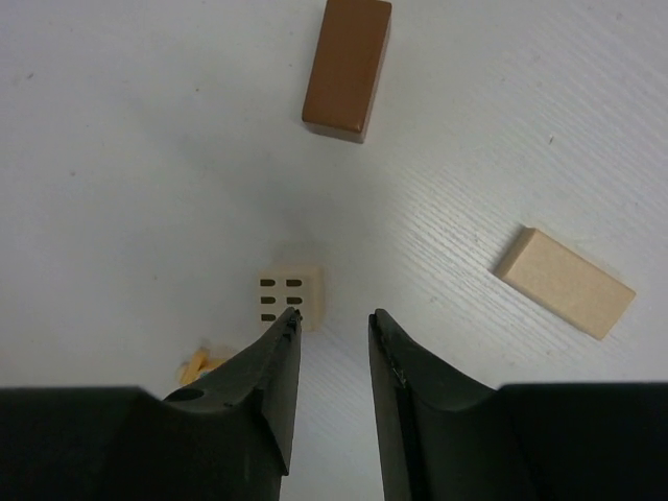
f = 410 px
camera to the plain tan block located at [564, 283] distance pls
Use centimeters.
19.7
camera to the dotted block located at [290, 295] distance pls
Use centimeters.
19.6
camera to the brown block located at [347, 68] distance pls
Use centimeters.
18.5
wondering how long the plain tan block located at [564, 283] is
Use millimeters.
61
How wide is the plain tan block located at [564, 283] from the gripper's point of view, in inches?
1.2
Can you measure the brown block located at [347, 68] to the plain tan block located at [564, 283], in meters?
0.144
